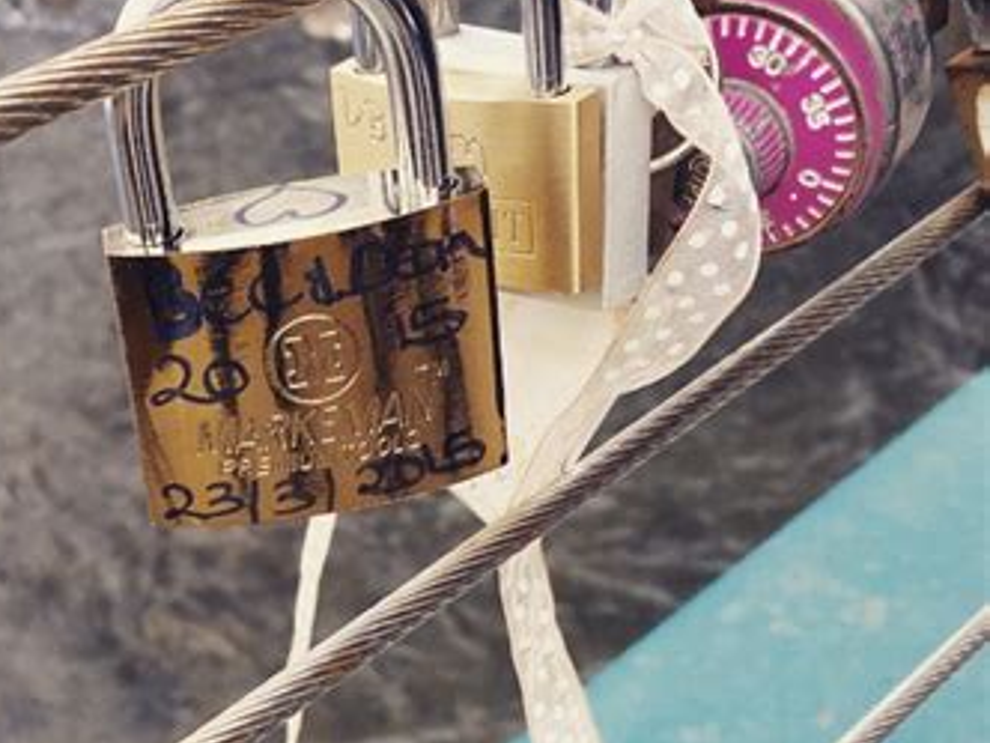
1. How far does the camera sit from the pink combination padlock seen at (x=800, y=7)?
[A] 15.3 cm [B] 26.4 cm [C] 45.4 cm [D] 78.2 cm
[C] 45.4 cm
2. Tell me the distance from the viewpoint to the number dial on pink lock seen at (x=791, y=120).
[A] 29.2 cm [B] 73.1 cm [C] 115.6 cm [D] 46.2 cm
[D] 46.2 cm
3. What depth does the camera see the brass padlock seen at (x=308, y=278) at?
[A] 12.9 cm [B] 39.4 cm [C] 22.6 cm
[B] 39.4 cm
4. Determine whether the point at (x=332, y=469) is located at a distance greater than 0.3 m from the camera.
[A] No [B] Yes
[B] Yes
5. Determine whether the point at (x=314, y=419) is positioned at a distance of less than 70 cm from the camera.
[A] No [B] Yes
[B] Yes
